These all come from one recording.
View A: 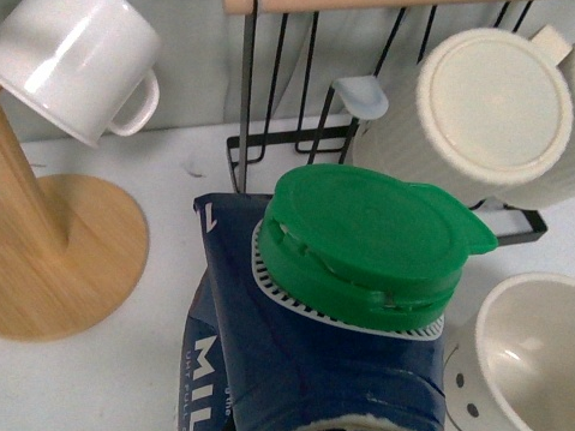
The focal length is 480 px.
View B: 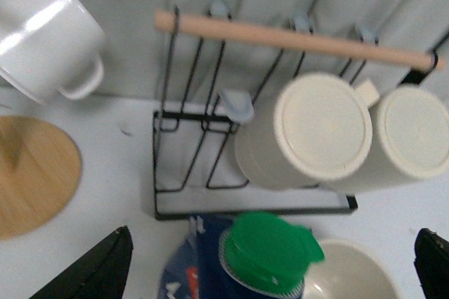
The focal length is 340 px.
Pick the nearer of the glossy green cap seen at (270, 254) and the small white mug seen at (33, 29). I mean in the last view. the glossy green cap
